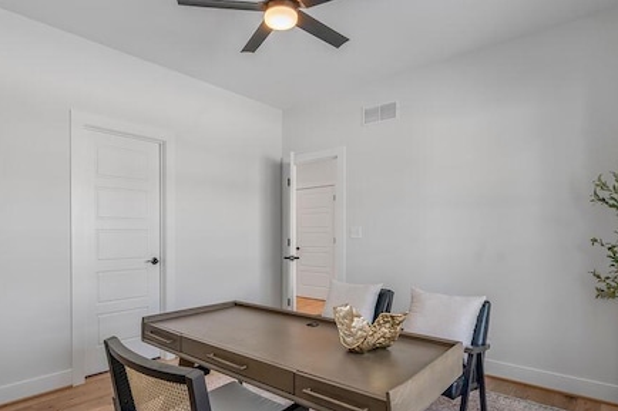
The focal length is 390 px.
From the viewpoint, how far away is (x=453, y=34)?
326cm

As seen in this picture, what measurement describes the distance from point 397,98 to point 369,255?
1.56 metres

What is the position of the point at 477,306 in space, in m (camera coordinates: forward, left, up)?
(2.37, -1.02, -0.63)

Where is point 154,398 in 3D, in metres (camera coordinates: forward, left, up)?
(1.09, 0.47, -0.59)

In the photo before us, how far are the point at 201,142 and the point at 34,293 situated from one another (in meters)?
2.04

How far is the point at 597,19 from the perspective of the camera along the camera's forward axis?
10.00 ft

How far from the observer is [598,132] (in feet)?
9.69

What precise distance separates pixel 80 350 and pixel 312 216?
4.85m

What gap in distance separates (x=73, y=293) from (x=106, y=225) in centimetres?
62

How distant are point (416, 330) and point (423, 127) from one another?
6.68ft

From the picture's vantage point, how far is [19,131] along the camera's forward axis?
8.80ft

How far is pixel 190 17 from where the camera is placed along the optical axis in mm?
2886

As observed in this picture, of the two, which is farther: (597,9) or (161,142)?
(161,142)

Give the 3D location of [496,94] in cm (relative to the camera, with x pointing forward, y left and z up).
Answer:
(341, -152, 89)

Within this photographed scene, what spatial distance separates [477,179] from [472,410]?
6.03ft

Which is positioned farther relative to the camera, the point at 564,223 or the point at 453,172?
the point at 453,172

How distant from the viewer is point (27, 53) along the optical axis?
2.79 m

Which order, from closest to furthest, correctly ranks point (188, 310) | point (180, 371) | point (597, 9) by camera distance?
point (180, 371)
point (188, 310)
point (597, 9)

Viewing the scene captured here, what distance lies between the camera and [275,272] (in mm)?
4691

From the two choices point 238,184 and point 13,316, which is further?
point 238,184

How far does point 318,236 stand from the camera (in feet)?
23.3

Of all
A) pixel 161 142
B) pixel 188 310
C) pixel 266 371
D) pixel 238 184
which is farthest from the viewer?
pixel 238 184

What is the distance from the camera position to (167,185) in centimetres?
358
